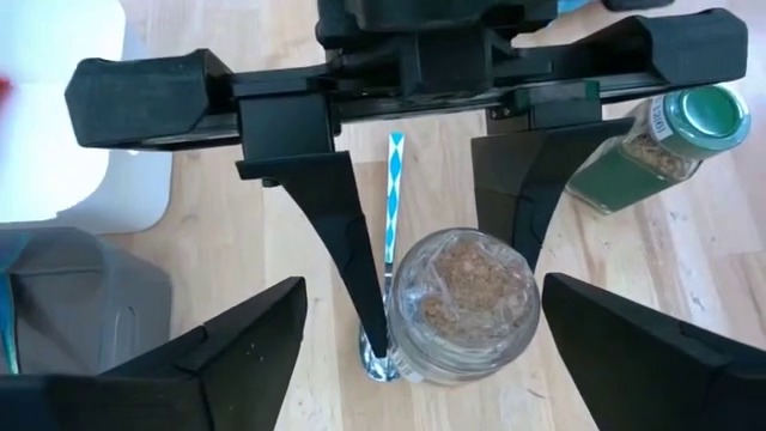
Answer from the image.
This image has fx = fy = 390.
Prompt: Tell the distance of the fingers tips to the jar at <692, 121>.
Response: About 7.3 inches.

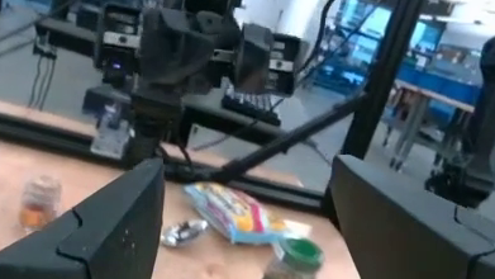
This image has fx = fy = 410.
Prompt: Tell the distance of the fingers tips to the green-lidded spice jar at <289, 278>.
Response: About 12.0 inches.

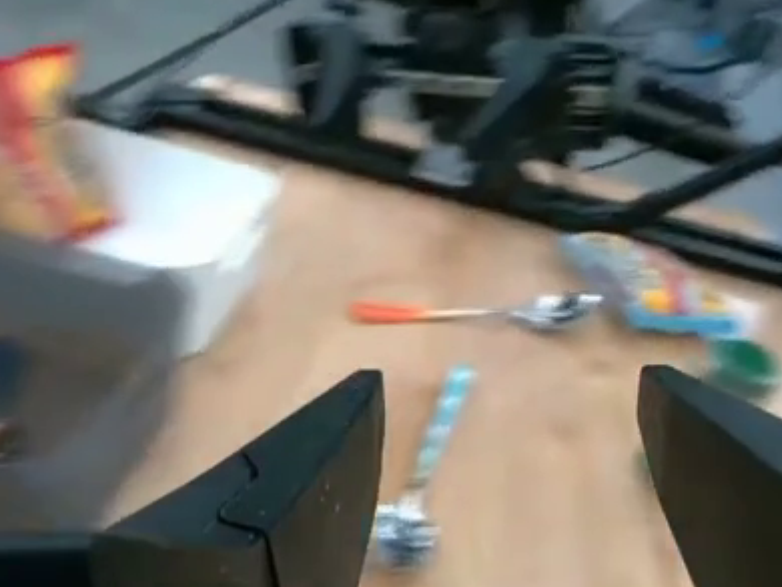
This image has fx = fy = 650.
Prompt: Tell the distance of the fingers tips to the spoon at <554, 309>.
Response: About 17.2 inches.

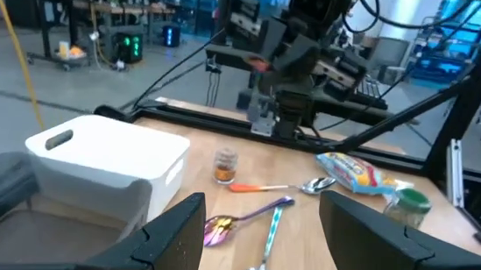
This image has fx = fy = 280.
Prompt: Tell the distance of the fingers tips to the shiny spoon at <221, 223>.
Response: About 11.8 inches.

